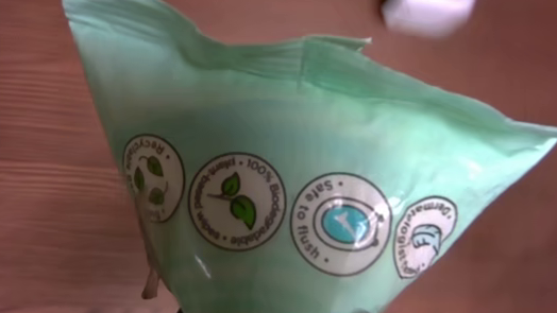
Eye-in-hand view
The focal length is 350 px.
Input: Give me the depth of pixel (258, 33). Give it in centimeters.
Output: About 42.6 centimeters
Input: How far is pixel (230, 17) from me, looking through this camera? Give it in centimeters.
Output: About 42.0 centimeters
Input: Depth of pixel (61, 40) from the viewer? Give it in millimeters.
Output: About 383 millimeters
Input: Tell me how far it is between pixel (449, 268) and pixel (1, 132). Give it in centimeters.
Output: About 57.9 centimeters
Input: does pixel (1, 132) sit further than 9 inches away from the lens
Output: Yes
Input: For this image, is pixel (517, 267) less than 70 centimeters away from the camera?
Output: Yes
